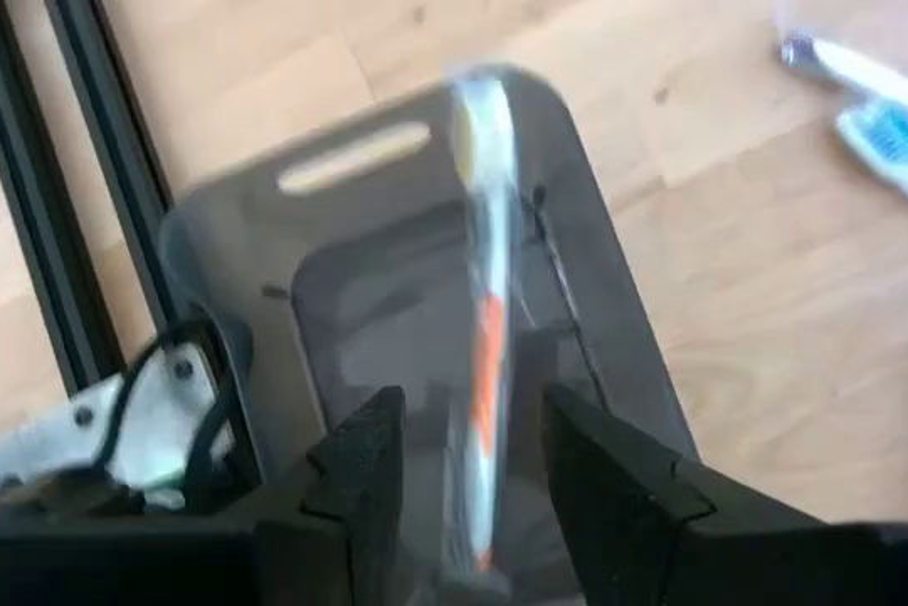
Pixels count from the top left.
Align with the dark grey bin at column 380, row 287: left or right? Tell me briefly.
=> The answer is left.
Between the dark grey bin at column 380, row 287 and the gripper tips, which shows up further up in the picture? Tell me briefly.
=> In the picture, the dark grey bin at column 380, row 287 appears further up.
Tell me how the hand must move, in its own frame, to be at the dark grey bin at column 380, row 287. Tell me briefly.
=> It's 0.028 m left, 0.021 m down and 0.142 m forward.
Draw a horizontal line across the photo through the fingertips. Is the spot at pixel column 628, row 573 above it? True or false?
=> False.
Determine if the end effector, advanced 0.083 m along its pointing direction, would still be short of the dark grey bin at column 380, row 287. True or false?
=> True
